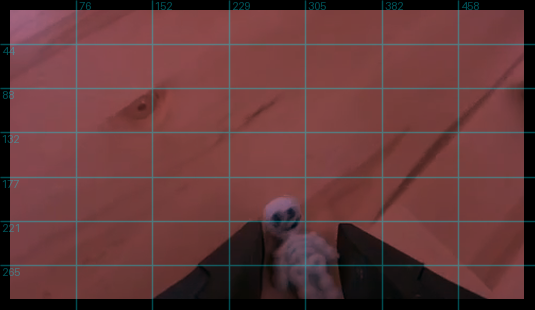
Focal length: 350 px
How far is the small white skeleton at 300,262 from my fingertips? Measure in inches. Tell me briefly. Right now, the small white skeleton at 300,262 is 0.4 inches from the gripper tips.
